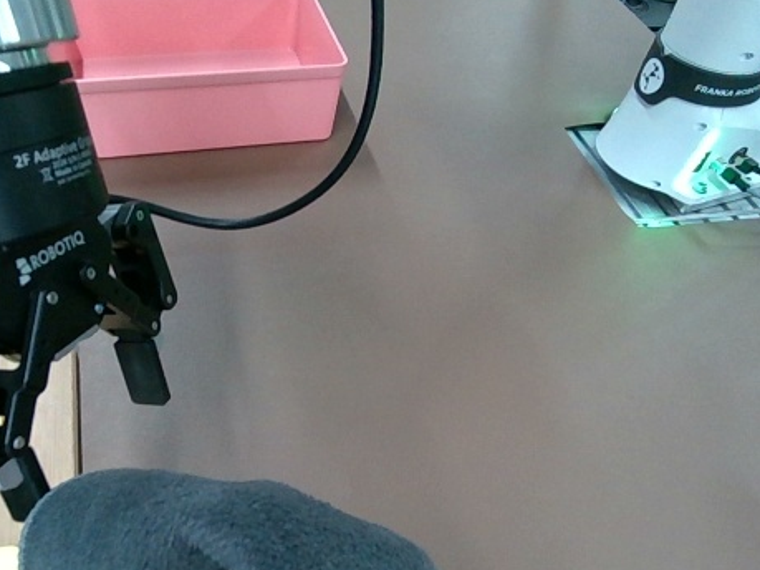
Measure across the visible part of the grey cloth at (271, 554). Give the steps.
Physical size: about 10.1 cm
Opposite edges: (22, 568), (414, 546)
Apparent size = sqrt((414 - 22)^2 + (568 - 546)^2) = 393 px
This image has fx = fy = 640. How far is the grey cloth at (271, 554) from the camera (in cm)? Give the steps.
Distance = focal length * physical size / apparent size = 640 * 10.1 / 393 = 16.4 cm
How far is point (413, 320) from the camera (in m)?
0.641
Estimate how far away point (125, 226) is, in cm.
32.4
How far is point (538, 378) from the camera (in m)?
0.604
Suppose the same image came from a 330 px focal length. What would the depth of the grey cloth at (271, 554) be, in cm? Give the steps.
Distance = focal length * physical size / apparent size = 330 * 10.1 / 393 = 8.5 cm
